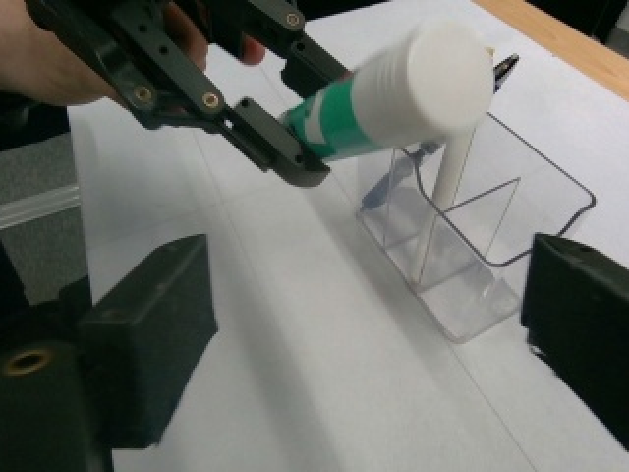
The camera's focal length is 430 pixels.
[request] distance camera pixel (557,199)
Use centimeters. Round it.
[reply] ~22 cm.
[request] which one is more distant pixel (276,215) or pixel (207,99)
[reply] Pixel (276,215).
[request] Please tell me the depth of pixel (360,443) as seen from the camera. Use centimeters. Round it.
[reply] ~23 cm.
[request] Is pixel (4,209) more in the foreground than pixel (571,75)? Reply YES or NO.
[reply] NO.
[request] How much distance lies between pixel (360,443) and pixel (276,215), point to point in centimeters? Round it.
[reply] ~17 cm.
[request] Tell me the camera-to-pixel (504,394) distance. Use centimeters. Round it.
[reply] ~24 cm.
